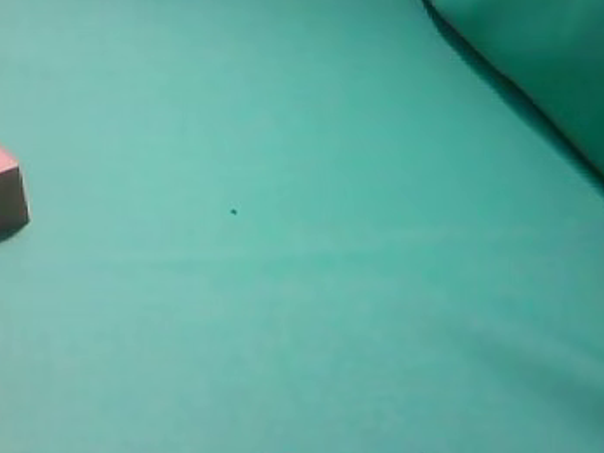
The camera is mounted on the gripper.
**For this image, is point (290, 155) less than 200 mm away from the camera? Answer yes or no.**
No

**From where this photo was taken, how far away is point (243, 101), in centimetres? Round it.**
Approx. 51 cm

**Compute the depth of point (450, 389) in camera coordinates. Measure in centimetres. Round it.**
Approx. 32 cm

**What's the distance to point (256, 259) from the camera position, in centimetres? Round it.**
Approx. 38 cm

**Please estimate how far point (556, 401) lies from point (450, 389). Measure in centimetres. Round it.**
Approx. 4 cm

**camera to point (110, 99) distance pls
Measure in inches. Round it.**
Approx. 20 in

